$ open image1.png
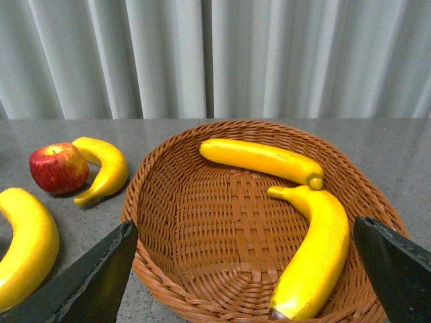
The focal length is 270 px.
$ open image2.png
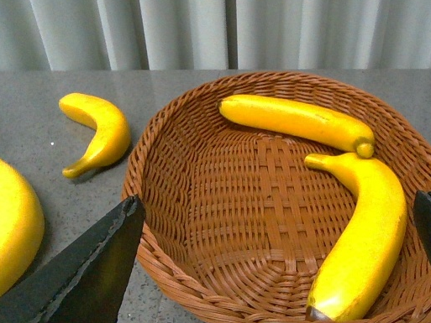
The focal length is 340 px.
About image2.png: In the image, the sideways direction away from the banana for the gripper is right.
